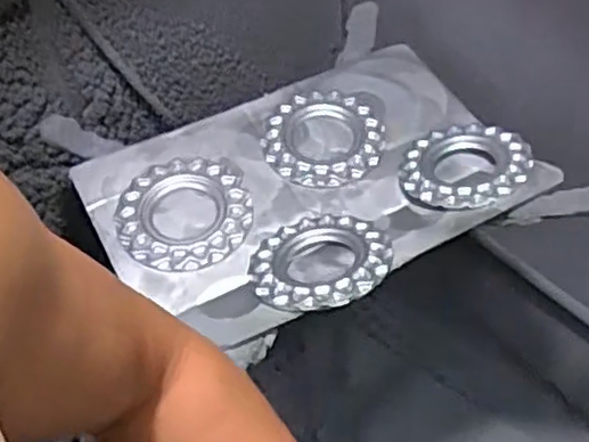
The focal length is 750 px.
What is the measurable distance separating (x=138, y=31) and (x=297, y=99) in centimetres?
31.3

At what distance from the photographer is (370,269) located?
0.839m

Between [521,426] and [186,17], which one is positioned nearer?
[186,17]

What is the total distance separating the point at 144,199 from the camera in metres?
0.971

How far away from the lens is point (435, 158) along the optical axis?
101.0 cm

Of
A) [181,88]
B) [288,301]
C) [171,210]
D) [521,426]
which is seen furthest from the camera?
[521,426]

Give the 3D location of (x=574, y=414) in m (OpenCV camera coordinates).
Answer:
(0.554, 0.382, 1.449)

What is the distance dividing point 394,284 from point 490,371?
0.266 m

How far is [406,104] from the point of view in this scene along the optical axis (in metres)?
1.097

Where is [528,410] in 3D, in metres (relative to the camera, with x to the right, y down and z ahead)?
(0.470, 0.383, 1.482)

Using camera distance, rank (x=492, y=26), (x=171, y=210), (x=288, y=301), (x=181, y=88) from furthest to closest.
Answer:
(x=181, y=88) → (x=492, y=26) → (x=171, y=210) → (x=288, y=301)

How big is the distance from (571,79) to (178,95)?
2.150 ft

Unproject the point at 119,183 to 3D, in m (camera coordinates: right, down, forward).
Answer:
(-0.224, -0.047, 0.980)

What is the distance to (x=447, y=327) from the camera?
1.543m

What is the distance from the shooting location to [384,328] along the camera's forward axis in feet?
5.233

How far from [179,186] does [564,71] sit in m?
0.635

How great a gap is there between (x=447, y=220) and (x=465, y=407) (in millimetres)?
750

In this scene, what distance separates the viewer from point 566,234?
1295mm

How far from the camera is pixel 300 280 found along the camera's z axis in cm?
85.7

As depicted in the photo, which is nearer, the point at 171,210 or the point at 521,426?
the point at 171,210

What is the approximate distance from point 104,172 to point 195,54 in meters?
0.377

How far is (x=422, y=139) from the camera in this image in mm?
1016
